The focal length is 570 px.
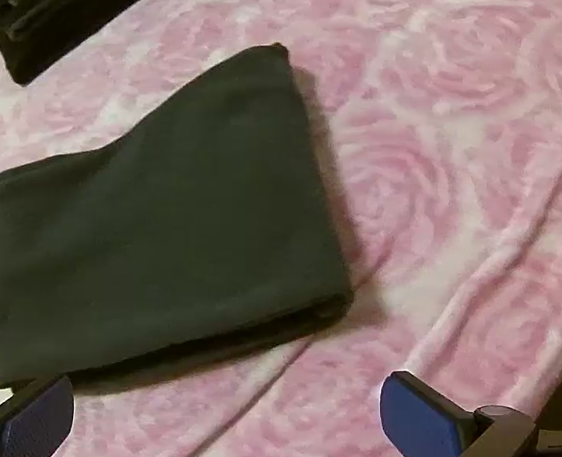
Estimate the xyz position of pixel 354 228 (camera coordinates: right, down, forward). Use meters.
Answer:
(0.048, 0.000, 0.375)

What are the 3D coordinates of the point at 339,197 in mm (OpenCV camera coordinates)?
(40, -21, 387)

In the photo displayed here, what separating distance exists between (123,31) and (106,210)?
243 millimetres

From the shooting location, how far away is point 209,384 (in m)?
0.349

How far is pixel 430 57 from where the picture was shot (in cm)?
42.0

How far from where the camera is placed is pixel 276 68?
1.396ft

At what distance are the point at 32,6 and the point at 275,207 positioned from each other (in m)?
0.388

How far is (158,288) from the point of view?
35.6 centimetres

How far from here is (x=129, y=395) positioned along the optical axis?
1.167ft

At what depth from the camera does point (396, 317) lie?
0.341 m

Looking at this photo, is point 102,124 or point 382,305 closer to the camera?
point 382,305

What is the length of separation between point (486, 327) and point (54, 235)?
0.308 m

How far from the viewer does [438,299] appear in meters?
0.341

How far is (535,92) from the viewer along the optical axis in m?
0.387

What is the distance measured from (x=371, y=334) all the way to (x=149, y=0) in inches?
16.63

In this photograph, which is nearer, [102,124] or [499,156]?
[499,156]
